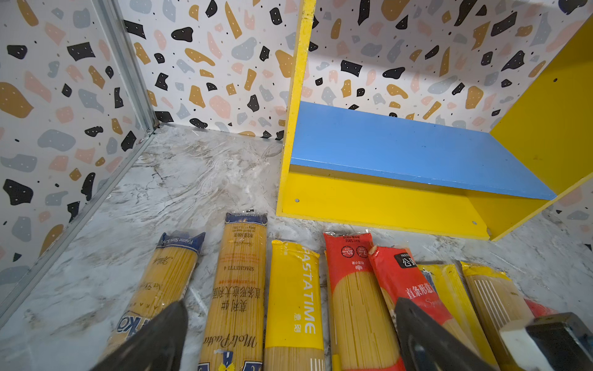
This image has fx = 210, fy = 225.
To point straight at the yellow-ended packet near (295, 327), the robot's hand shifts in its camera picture down.
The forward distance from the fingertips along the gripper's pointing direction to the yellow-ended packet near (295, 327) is 0.115m.
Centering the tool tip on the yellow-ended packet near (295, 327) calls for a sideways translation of 0.006m to the right.
